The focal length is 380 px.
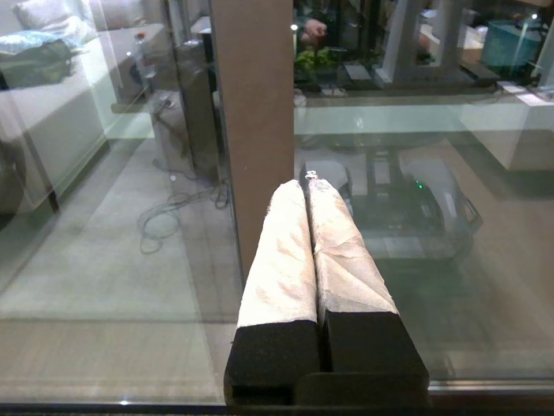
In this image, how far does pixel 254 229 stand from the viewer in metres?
0.466

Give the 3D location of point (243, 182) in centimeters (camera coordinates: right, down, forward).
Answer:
(-3.8, -2.8, 41.9)

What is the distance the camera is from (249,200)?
17.11 inches

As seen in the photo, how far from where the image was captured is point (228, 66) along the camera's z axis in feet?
1.101

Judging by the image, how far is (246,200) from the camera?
17.06 inches

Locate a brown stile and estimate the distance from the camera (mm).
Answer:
(253,115), 365 mm

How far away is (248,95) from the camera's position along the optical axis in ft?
1.154

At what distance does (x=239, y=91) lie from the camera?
1.148 feet

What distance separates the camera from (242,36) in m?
0.319

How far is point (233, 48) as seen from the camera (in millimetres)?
326
